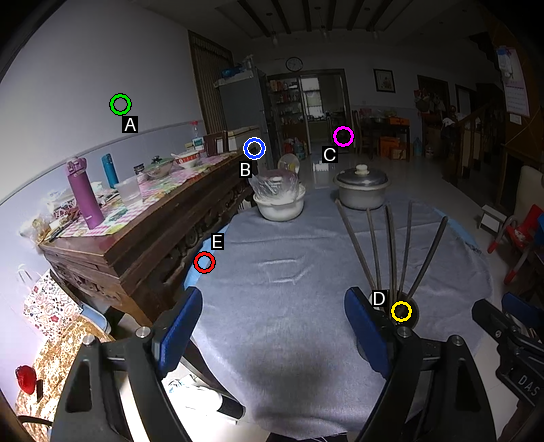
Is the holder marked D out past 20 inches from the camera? nope
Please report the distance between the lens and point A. 41.8 inches
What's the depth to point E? 22.0 inches
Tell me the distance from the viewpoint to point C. 174.2 inches
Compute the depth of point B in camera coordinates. 42.4 inches
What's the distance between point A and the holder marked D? 76.2 inches
